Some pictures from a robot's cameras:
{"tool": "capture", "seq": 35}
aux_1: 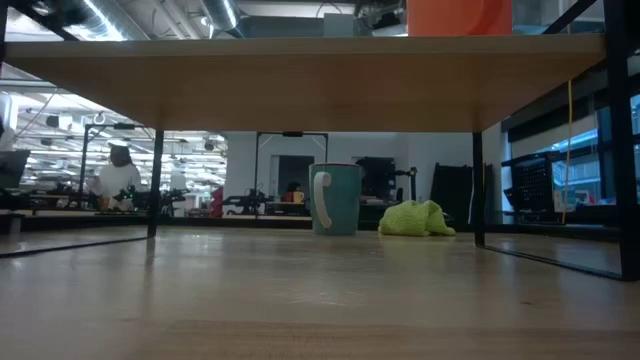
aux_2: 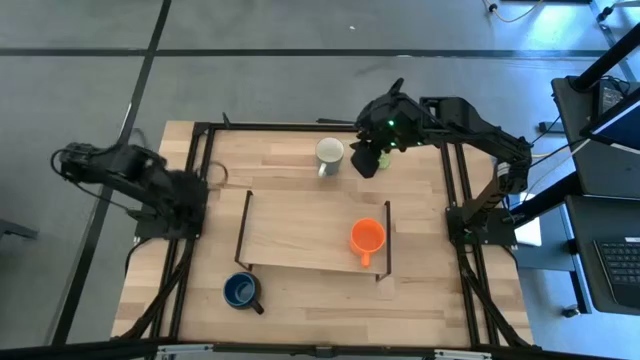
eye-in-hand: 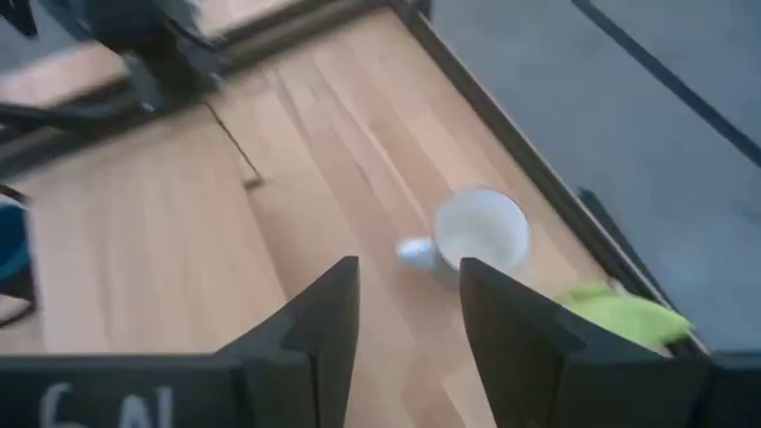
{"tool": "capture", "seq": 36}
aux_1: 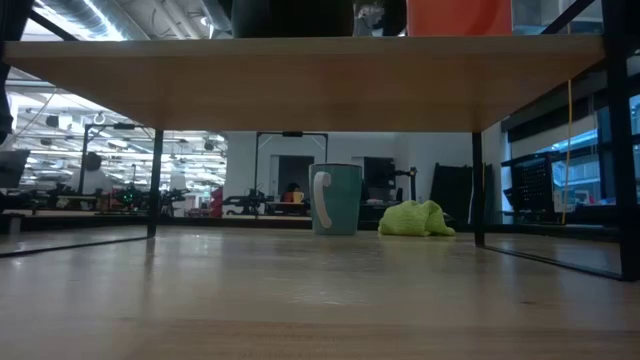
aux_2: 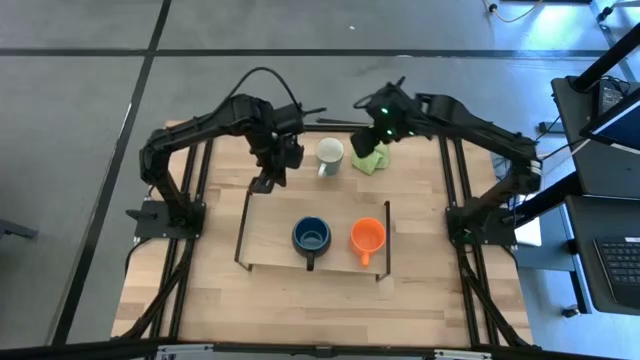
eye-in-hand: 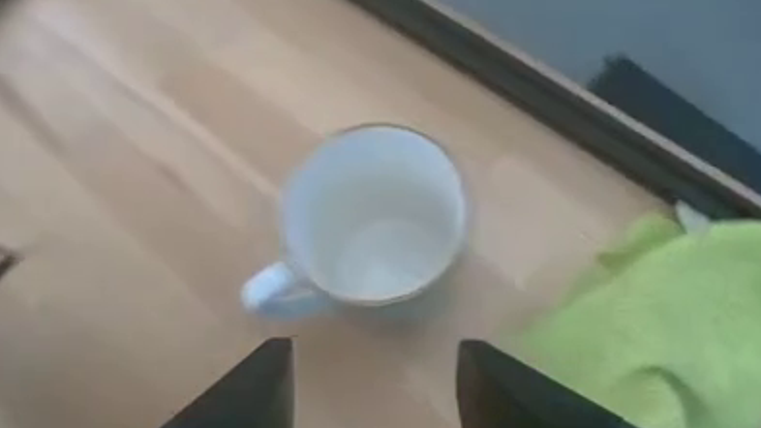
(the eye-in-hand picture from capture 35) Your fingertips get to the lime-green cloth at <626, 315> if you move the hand 25.4 centimeters right, 19.3 centimeters down and 25.4 centimeters forward.
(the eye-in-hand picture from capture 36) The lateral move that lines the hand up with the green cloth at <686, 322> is 17.7 centimeters right.
